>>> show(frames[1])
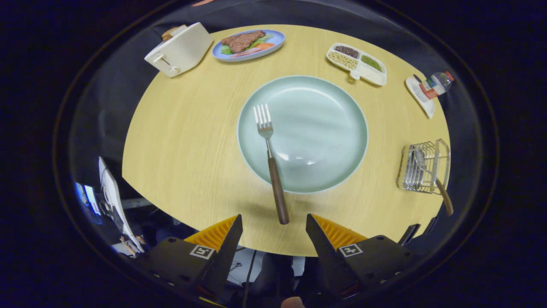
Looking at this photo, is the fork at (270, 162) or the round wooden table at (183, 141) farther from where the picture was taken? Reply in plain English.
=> The round wooden table, it's more distant.
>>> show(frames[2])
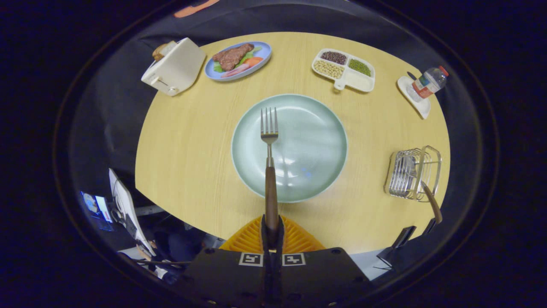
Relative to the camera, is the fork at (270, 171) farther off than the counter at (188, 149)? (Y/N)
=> N
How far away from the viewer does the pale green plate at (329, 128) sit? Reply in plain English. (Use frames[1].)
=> About 8.2 inches.
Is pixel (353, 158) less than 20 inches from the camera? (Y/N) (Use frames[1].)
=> Y
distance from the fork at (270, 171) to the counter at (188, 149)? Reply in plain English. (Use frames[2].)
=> Roughly 9.9 inches.
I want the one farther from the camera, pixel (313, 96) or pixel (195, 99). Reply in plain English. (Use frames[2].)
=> My answer is pixel (195, 99).
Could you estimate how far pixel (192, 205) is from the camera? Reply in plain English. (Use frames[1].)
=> Depth: 8.4 inches.
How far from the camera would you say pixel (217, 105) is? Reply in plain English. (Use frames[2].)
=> Looks like 11.4 inches.
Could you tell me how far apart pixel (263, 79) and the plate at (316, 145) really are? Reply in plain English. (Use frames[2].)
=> The distance is about 8.8 inches.
